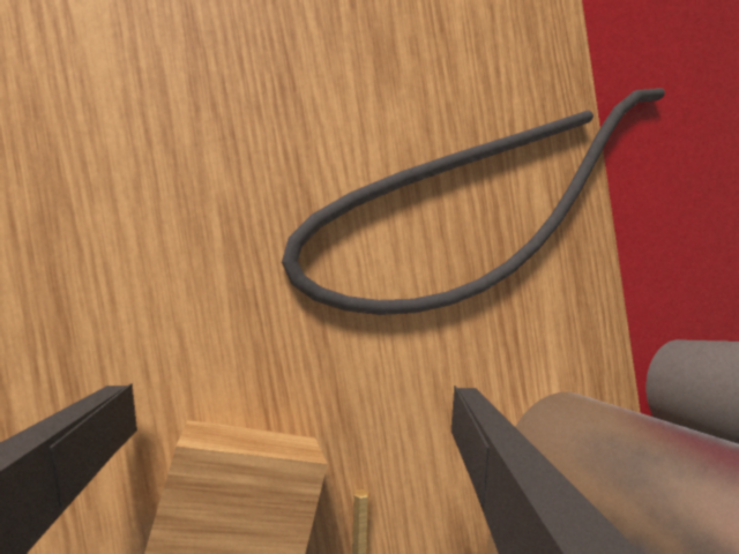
1. What distance separates the point at (325, 189) from the camera? (Unit: centimetres)
14.8
2. Work out how far the block at (238, 492) is from the camera's viewpoint. (Unit: centimetres)
11.3
3. What's farther from the viewpoint: the point at (410, 517) or the point at (539, 298)?
point at (539, 298)
4. Find the distance between the mug at (642, 473) and the block at (238, 492). (Unit: centimetres)
13.0
5. How far off is the mug at (642, 473) from whoever took this picture? (Unit: centimetres)
12.1
6. How far from the camera would you say the point at (468, 197) is? (Unit: centimetres)
16.9
